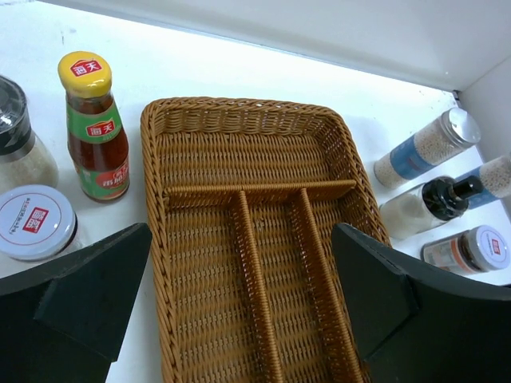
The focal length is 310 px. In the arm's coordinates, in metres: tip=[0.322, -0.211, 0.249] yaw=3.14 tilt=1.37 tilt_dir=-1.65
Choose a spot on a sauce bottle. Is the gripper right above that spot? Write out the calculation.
Sauce bottle: pixel (98, 136)
Going straight down, the gripper lands at: (172, 300)
Error right in the picture ≈ -0.089 m
Error up in the picture ≈ 0.105 m
Picture right, in the arm's axes = (cos(yaw), sin(yaw)) = (cos(3.14), sin(3.14)) = (-1.000, 0.002)
Picture up, in the arm's axes = (-sin(yaw), cos(yaw)) = (-0.002, -1.000)
Move = error right × picture right + error up × picture up = -0.089 × (-1.000, 0.002) + 0.105 × (-0.002, -1.000) = (0.089, -0.105) m
Goal = tip + move = (0.322, -0.211) + (0.089, -0.105) = (0.411, -0.316) m
Length of the move = √(0.089² + (-0.105)²) = 0.138 m
Lined up (within 0.02 m)? 0.138 ≥ 0.02, so no
